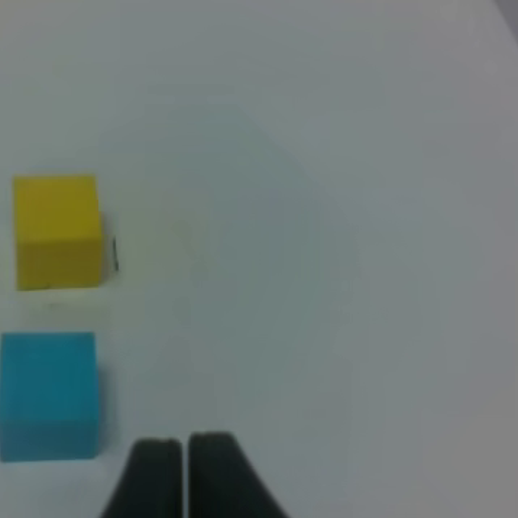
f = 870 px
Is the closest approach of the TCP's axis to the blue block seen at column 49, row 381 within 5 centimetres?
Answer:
Nope.
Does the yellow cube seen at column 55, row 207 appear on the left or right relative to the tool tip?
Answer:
For the yellow cube seen at column 55, row 207, it's left.
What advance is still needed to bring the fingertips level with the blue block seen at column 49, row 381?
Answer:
20.0 centimetres in the pointing direction.
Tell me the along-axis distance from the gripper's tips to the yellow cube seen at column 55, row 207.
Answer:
About 27.6 centimetres.
